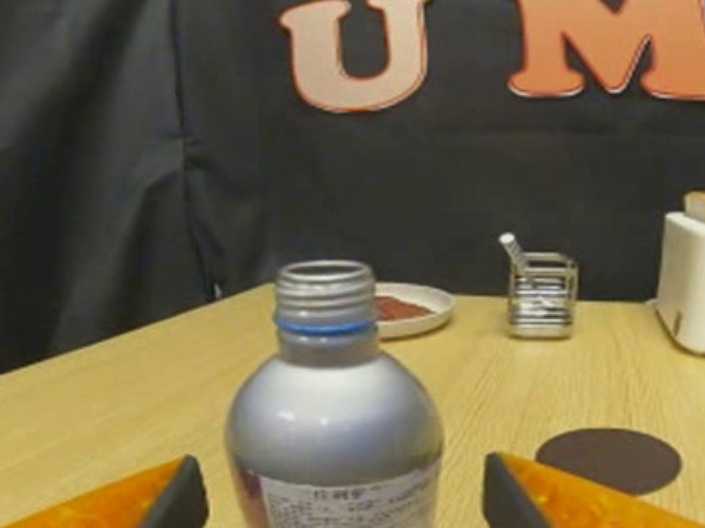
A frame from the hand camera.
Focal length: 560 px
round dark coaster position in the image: (607, 459)
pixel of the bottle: (337, 454)
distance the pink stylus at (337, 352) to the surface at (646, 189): Pink stylus not found.
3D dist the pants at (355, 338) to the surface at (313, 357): Pants not visible.
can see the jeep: False.
